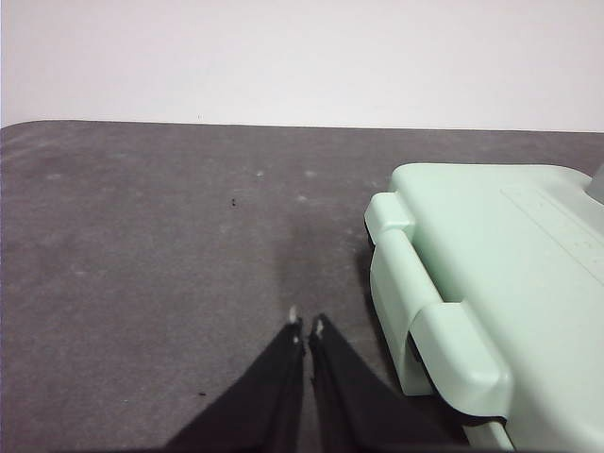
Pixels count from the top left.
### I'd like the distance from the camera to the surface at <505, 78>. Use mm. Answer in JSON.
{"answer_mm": 706}

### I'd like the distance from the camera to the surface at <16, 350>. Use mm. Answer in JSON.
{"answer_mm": 271}

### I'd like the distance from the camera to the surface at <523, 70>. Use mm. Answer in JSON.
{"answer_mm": 701}

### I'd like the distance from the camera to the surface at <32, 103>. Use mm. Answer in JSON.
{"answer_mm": 642}

